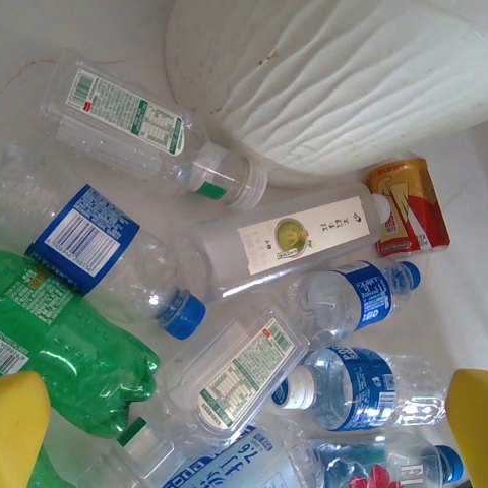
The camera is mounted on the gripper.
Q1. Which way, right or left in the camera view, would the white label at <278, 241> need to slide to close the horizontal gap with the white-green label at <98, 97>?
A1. left

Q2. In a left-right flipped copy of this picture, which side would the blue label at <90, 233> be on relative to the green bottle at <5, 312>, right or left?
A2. left

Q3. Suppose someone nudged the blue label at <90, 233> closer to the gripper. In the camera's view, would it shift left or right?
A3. right

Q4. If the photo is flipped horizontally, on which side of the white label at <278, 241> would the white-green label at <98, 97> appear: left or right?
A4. right

